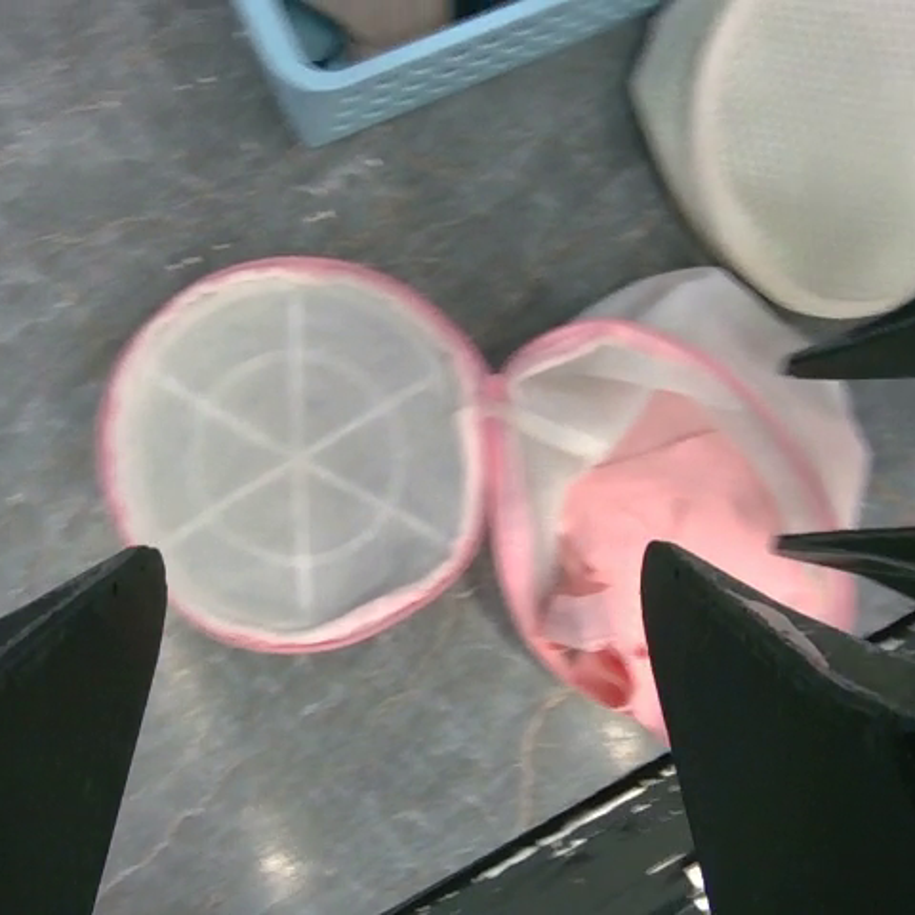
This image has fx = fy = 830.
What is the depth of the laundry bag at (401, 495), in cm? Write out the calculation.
Physical span ≈ 32.4 cm
Opposite edges: (103, 487), (856, 508)
Apparent span = √((856 - 103)² + (508 - 487)²) = 753 px
Depth = focal length · physical span / apparent span = 830 · 32.4 / 753 = 35.7 cm
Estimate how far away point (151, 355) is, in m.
0.342
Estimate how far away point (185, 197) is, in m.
0.346
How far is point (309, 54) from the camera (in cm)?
34.5
